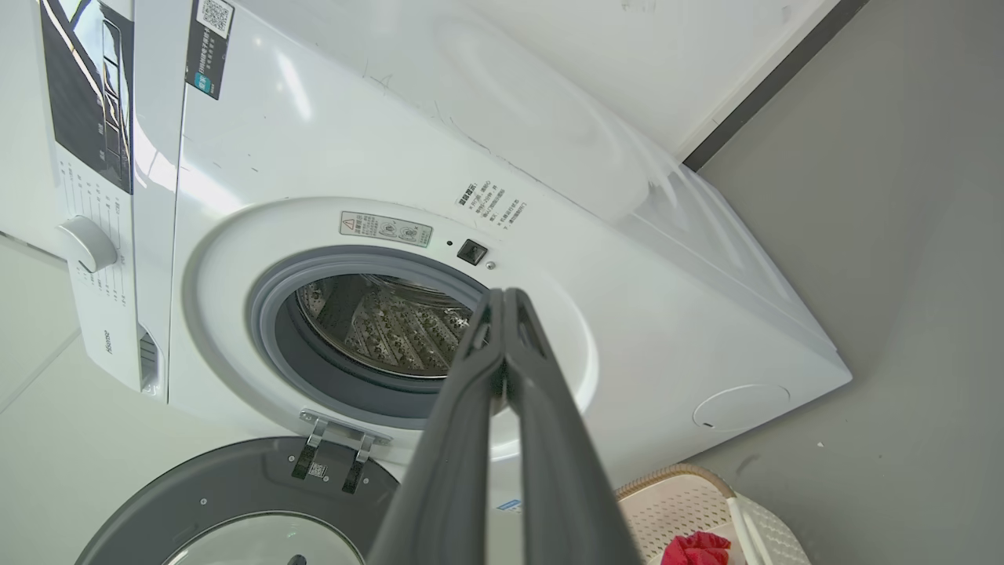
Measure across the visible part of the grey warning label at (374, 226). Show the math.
Physical size ~ 8.0 cm
Opposite edges: (341, 221), (430, 235)
Size in pixels = sqrt((430 - 341)**2 + (235 - 221)**2) = 90 px
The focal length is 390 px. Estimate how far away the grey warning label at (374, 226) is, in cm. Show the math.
Distance from the camera = focal length * physical size / size in pixels = 390 * 8.0 / 90 = 34.7 cm
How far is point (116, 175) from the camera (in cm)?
31.1
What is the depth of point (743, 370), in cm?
42.2
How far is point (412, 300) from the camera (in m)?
0.921
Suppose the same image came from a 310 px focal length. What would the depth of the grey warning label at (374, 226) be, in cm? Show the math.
Distance from the camera = focal length * physical size / size in pixels = 310 * 8.0 / 90 = 27.6 cm
